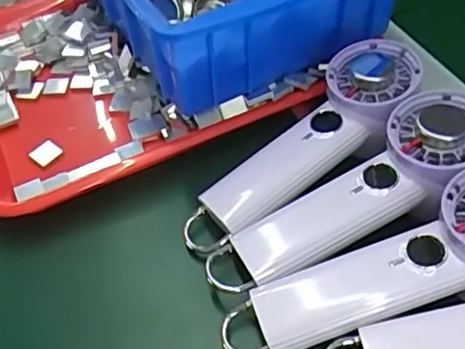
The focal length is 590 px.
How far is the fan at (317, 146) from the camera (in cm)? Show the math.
Opposite edges: (407, 46), (203, 256)
True size ≈ 19.7 cm
Size in pixels = √((407 - 203)² + (256 - 46)²) = 293 px
Distance = focal length · true size / size in pixels = 590 · 19.7 / 293 = 39.7 cm
